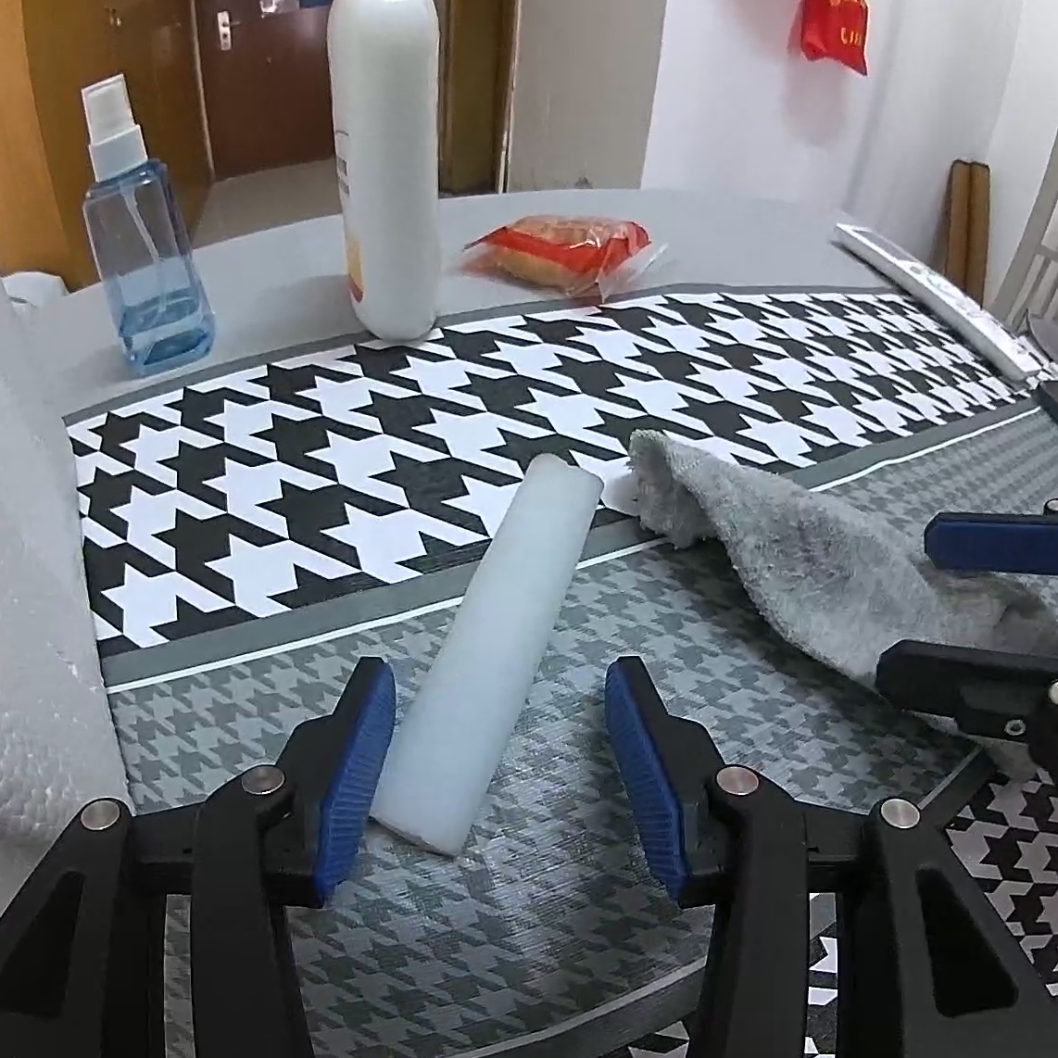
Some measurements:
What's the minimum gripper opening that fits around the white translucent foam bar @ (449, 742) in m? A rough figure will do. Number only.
0.02
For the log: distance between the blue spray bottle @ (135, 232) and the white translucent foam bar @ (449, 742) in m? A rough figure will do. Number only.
0.21
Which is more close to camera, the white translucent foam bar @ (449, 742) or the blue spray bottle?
white translucent foam bar
